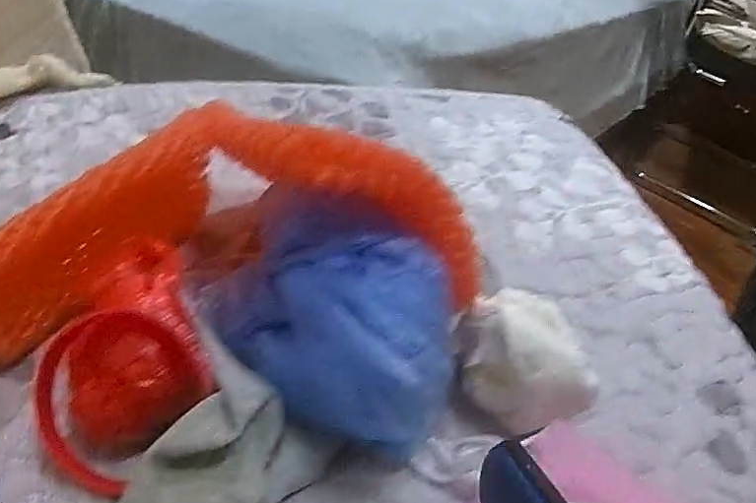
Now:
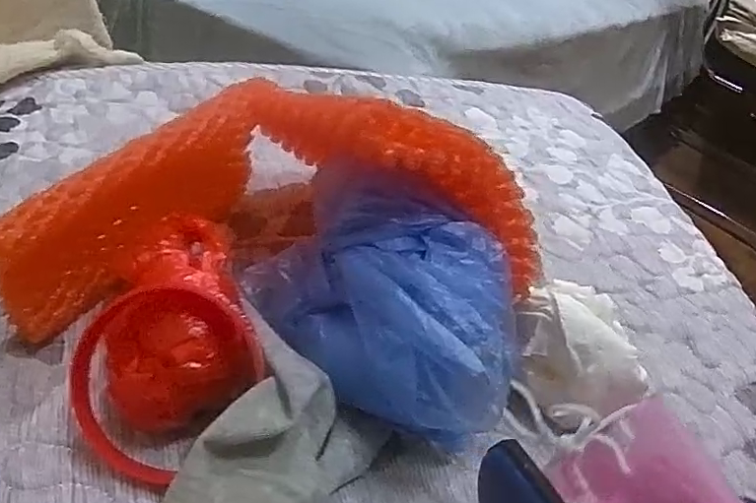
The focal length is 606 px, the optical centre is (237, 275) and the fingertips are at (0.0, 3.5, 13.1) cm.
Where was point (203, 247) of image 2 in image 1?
[159, 269]
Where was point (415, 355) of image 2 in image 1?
[352, 369]
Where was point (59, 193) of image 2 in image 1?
[20, 224]
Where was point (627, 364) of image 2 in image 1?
[574, 370]
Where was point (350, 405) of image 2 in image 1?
[297, 416]
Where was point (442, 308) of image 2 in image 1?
[377, 323]
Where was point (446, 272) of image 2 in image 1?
[382, 288]
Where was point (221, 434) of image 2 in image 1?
[167, 447]
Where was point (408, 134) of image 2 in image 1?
[342, 157]
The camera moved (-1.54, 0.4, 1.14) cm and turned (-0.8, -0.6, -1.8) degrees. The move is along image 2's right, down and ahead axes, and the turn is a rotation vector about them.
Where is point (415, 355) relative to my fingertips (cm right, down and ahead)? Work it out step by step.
Match in image 1: (352, 369)
Lens distortion: small
Without the rotation = (352, 369) rotated by (0.8, 0.6, 1.8) degrees = (355, 364)
Parallax in x = 355 - 415 = -60 px
Pixels from centre = 355 - 237 = 118 px
Depth = (focal length * move right - pixels from centre * move ahead) / parallax = (606 * (-1.54) - 118 * 1.14) / (-60) = (-933.24 - 134.52) / (-60) = -1067.76 / (-60) = 17.8 cm
Right of the camera: about 5.4 cm
Down from the camera: about 2.5 cm
Offset = (right, down, depth) - fingertips = (5.4, 2.5, 17.8) - (0.0, 3.5, 13.1) = (5.4, -1.0, 4.7) cm
Between the fingers? no
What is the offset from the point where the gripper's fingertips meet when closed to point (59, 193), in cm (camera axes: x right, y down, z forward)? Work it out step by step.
Match in image 1: (20, 224)
Lens distortion: too large to triangulate
Depth by eye: about 19.5 cm
Right of the camera: about -5.9 cm
Down from the camera: about -2.7 cm
Offset = (right, down, depth) - fingertips = (-5.9, -2.7, 19.5) - (0.0, 3.5, 13.1) = (-5.9, -6.2, 6.4) cm
Between the fingers? no
